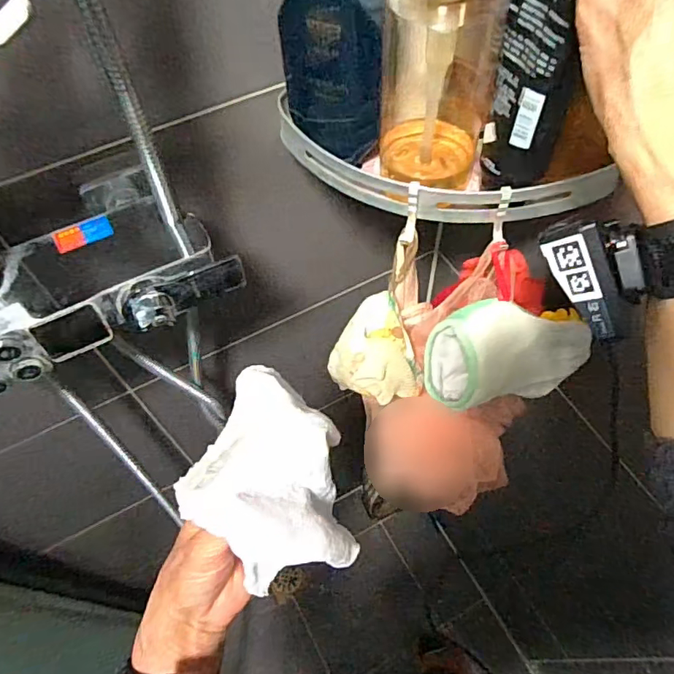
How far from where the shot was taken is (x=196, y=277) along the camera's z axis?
0.391 m

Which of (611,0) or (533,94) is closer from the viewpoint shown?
(611,0)

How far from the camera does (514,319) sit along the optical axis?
1.396 ft

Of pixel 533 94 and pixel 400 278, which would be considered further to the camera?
pixel 400 278

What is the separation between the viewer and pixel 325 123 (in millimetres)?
417

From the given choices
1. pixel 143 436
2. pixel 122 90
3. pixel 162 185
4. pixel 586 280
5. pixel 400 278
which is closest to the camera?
pixel 586 280

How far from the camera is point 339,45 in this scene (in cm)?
36.6

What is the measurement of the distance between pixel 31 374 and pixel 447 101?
15.71 inches

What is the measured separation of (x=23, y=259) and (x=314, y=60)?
10.07 inches

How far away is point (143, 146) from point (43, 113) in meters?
0.099

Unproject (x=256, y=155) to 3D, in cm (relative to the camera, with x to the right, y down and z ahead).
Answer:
(-7.8, -17.5, 51.6)

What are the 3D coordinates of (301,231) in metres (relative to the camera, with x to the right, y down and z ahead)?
(-0.040, -0.116, 0.588)

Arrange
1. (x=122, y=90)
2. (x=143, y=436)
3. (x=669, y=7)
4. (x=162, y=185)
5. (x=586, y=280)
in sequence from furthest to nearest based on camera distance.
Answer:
(x=143, y=436)
(x=162, y=185)
(x=122, y=90)
(x=586, y=280)
(x=669, y=7)

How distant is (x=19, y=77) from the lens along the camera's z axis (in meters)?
0.361

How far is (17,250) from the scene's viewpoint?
1.285ft

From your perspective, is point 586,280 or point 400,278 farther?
point 400,278

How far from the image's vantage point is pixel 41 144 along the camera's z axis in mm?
388

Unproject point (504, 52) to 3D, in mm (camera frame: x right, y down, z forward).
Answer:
(106, -176, 334)

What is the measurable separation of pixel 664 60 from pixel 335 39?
0.700 ft

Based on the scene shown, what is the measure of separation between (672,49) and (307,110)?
25.7cm

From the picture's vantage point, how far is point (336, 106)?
402mm

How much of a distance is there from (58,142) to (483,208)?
0.323 metres

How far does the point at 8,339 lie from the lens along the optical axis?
0.357 meters
